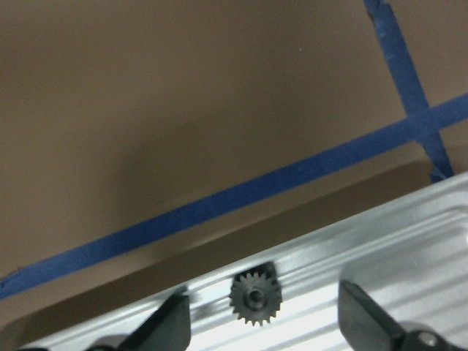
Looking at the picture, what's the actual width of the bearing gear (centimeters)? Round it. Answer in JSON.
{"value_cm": 2}

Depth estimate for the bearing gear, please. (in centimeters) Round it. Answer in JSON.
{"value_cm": 14}

